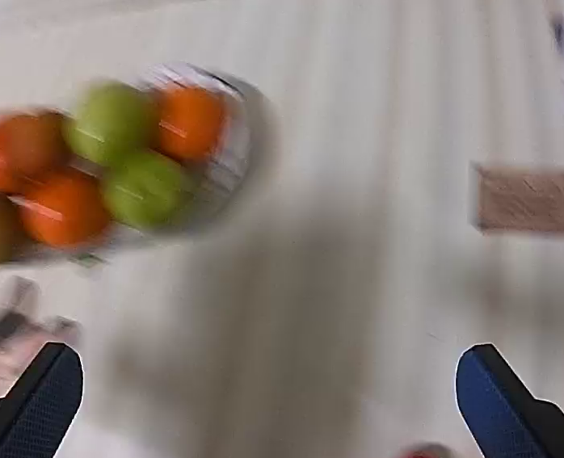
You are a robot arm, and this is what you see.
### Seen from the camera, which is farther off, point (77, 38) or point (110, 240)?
point (77, 38)

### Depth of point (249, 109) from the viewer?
39.5 cm

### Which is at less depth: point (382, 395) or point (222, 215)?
point (382, 395)

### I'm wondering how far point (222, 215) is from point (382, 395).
17.0 cm

